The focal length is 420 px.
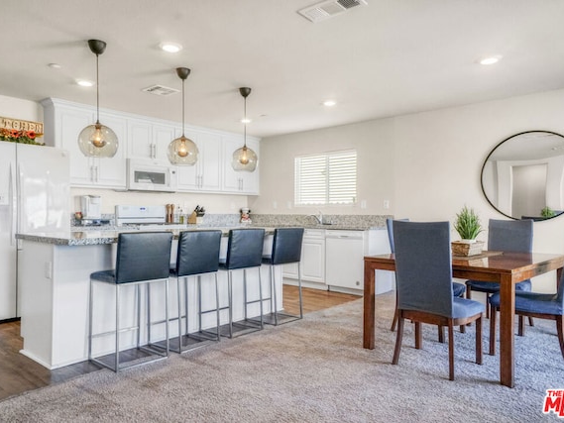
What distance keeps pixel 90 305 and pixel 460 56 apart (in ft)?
11.0

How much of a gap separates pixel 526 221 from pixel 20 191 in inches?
186

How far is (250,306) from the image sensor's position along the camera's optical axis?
4.07 m

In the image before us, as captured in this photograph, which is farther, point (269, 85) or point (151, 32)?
point (269, 85)

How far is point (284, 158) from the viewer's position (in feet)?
22.4

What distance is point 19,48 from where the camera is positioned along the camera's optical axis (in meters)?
3.22

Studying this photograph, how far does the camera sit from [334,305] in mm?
4727

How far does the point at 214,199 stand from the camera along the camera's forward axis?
6.77 metres

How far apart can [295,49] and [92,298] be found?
2354 millimetres

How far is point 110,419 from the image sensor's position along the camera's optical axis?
2.09m

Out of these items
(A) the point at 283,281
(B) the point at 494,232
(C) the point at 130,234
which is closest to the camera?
(C) the point at 130,234

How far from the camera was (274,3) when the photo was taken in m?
2.57

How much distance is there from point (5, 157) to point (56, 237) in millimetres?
1825

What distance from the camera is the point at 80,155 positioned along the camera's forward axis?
192 inches

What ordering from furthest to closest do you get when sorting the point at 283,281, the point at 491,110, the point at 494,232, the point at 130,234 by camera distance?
1. the point at 283,281
2. the point at 491,110
3. the point at 494,232
4. the point at 130,234

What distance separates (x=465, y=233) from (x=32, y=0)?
11.0 feet

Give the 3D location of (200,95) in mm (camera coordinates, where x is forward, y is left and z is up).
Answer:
(4534, 873, 1244)

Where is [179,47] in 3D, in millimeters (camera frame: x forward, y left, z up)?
(3210, 777, 1251)

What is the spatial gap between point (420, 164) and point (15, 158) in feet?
14.7

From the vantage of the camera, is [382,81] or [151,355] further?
[382,81]

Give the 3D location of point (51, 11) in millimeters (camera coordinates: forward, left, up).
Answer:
(2639, 1453, 1259)

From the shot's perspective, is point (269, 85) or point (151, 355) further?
point (269, 85)

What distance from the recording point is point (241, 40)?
10.2ft
